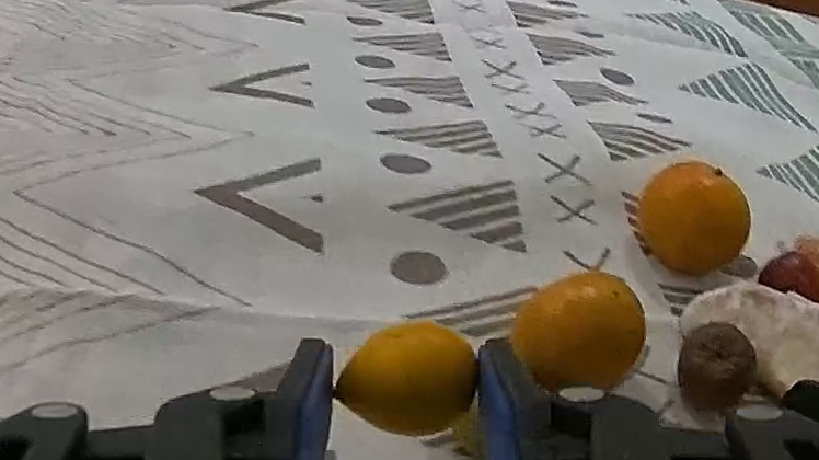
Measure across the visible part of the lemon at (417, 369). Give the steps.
Physical size ≈ 2.2 cm
Endpoints: (382, 428), (443, 327)
Size in the image = √((443 − 382)² + (428 − 327)²) = 118 px
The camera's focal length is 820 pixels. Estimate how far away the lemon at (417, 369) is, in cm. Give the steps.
Depth = focal length × physical size ÷ size in the image = 820 × 2.2 ÷ 118 = 15.3 cm
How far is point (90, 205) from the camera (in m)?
0.257
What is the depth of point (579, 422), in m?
0.103
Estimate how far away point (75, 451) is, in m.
0.086
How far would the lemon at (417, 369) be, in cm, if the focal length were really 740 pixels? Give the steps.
Depth = focal length × physical size ÷ size in the image = 740 × 2.2 ÷ 118 = 13.8 cm
